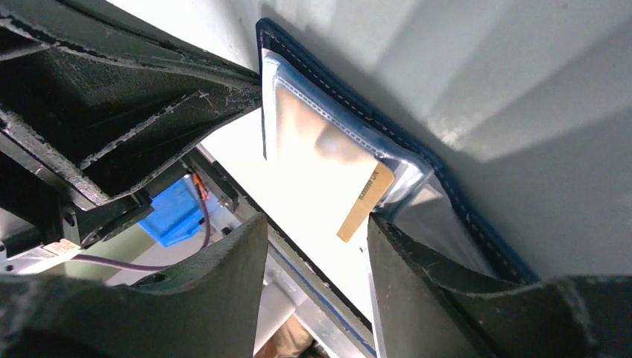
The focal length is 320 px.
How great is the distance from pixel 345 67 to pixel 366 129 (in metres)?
0.021

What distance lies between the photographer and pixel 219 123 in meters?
0.144

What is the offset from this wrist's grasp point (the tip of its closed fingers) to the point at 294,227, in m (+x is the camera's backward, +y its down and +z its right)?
(-0.126, 0.023, -0.020)

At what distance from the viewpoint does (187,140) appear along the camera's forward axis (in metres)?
0.139

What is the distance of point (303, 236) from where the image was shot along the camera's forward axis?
0.897 ft

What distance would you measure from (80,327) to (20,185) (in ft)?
0.335

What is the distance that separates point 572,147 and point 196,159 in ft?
1.136

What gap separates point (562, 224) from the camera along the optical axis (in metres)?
0.084

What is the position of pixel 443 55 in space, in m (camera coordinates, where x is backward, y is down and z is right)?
(-0.077, -0.030, 0.030)

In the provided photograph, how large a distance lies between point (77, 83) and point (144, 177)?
44mm

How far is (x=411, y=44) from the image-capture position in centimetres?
8.1

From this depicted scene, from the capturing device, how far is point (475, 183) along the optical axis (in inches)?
3.80

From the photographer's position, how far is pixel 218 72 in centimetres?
12.4

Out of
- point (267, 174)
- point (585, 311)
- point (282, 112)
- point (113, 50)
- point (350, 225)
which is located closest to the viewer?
point (585, 311)

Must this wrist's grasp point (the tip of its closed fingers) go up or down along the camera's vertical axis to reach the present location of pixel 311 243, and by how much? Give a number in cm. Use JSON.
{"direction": "down", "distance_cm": 3.6}

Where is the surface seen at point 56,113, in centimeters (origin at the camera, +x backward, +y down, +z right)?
(-10.3, -2.2, -8.6)

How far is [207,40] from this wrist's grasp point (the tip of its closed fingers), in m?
0.106

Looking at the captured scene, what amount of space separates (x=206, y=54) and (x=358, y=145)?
7.2cm

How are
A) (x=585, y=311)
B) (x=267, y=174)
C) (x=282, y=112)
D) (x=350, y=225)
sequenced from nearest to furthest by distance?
(x=585, y=311) → (x=282, y=112) → (x=350, y=225) → (x=267, y=174)

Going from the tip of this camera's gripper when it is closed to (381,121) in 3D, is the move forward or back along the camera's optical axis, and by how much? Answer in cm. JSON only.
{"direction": "back", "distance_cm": 4.4}

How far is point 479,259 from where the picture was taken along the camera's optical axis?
108mm

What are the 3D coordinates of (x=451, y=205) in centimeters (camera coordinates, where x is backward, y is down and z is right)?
(-10.3, 0.8, 4.3)

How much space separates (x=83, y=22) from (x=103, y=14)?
0.48 inches

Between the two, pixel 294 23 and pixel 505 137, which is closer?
pixel 505 137

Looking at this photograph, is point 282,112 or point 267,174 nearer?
point 282,112

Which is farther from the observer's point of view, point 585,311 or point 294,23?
point 294,23

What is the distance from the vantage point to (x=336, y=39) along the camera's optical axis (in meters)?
0.099
